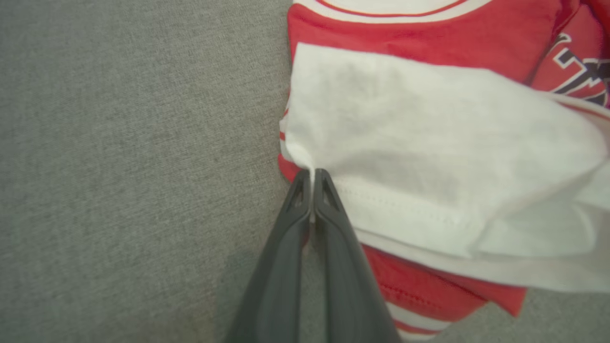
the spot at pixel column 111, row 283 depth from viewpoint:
8.9 centimetres
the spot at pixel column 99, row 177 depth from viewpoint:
10.2 centimetres
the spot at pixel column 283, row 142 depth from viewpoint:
10.6 centimetres
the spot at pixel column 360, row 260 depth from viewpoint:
6.4 centimetres
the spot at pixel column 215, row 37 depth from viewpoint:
13.7 centimetres
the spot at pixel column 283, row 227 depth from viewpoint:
7.2 centimetres
